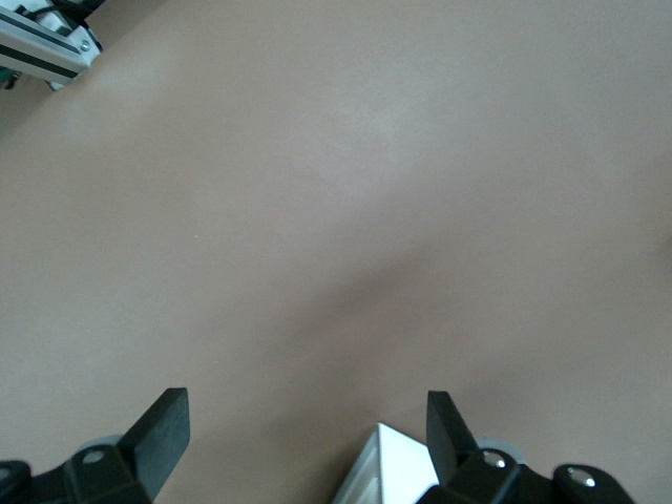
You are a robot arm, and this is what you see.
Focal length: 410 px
[request] I'd like the distance from the camera to the spot at pixel <592, 271>. Round it.
[reply] Approx. 48 cm.
[request] distance from camera to the spot at pixel <242, 87>? Round it.
[reply] Approx. 47 cm.
[request] Find the depth of the spot at pixel <517, 243>. Round it.
[reply] Approx. 48 cm.
[request] Check: the spot at pixel <386, 354> nearer than 23 cm to camera? Yes or no?
[reply] No.
[request] the depth at the spot at pixel <507, 180>? Round it.
[reply] Approx. 46 cm.
[request] Along the viewing direction, how far away is the spot at pixel <648, 270>? Round it.
[reply] Approx. 47 cm.
[request] I'd like the distance from the camera to the spot at pixel <634, 281>. Round it.
[reply] Approx. 47 cm.
[request] Find the real distance, not the image one, between the spot at pixel <507, 180> and the spot at pixel <386, 354>. Round it.
[reply] Approx. 25 cm.
